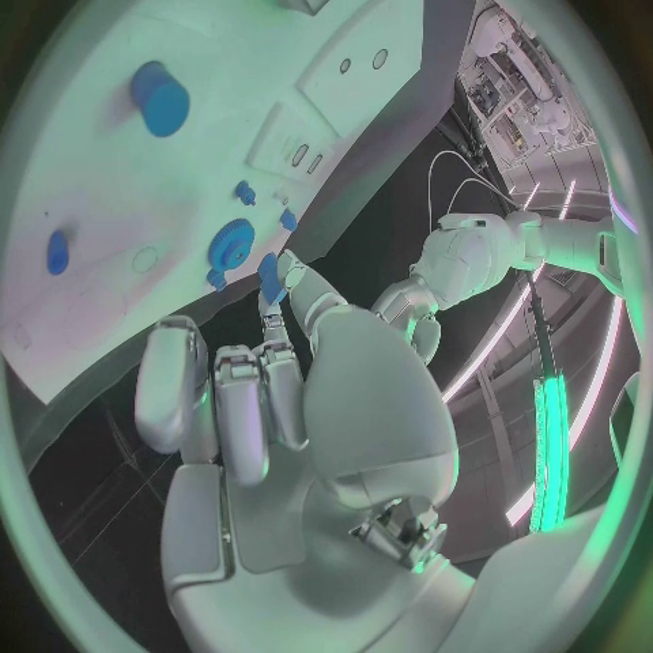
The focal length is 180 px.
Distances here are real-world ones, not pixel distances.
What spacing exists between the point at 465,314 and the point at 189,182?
132.5 centimetres

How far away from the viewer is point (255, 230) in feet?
0.739

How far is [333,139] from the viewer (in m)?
0.181

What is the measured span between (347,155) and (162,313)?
312 mm

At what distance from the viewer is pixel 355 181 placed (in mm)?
352

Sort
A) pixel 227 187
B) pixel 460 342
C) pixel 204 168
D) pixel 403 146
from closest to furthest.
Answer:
pixel 204 168 → pixel 227 187 → pixel 403 146 → pixel 460 342

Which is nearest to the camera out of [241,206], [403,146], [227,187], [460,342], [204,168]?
[204,168]

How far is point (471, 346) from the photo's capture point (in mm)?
1016

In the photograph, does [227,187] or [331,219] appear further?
[331,219]

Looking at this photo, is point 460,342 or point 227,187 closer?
point 227,187

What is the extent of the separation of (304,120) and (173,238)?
14.4 cm

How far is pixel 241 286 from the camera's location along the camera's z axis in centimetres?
32.3

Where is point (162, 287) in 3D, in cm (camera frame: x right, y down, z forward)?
(-16.3, -3.2, 14.7)

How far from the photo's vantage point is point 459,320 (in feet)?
3.176

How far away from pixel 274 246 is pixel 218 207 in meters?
0.170

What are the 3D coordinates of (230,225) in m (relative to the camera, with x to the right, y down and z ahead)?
(-0.096, -0.087, 0.172)

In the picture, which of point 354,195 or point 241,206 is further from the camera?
point 354,195

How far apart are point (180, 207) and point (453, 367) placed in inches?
56.34

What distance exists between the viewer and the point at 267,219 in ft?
0.747

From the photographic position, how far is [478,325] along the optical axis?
97.3 cm

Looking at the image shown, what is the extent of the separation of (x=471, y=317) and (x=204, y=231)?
4.433 feet

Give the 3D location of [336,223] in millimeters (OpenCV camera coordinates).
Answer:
(46, -243, 514)

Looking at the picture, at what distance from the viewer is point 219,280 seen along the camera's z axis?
0.688ft
